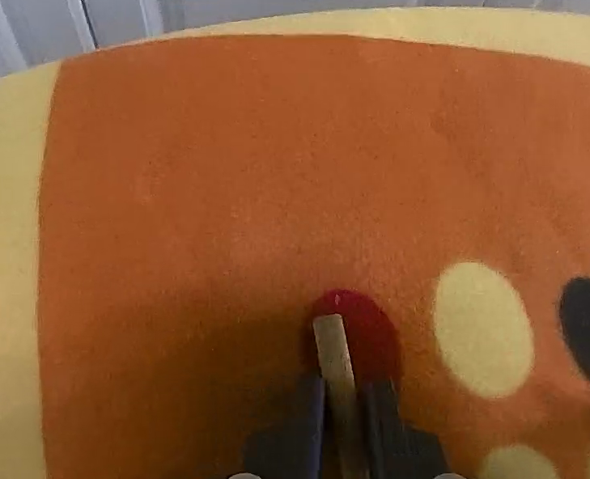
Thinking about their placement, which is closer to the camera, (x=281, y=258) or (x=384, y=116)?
(x=281, y=258)

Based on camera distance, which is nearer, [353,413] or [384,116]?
[353,413]

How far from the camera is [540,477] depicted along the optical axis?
11.7 centimetres

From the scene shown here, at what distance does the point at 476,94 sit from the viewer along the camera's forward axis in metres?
0.175

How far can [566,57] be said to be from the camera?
19.1 centimetres

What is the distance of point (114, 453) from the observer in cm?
11.8

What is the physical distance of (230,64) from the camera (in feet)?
0.575

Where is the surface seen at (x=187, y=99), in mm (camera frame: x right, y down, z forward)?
(-38, -49, 167)

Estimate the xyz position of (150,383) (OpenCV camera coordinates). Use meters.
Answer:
(-0.040, 0.038, 0.126)

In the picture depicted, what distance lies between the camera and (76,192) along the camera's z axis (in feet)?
0.494

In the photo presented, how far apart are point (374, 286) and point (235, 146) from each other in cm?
6.3

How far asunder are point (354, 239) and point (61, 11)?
1.501ft

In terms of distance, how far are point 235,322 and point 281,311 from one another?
13mm

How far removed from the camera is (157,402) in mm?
124

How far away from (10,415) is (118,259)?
0.057 meters

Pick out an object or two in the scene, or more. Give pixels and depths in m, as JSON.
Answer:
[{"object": "long wooden stick", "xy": [336, 349], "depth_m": 0.127}]

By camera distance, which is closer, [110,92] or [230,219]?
[230,219]

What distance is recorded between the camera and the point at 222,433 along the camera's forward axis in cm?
12.2
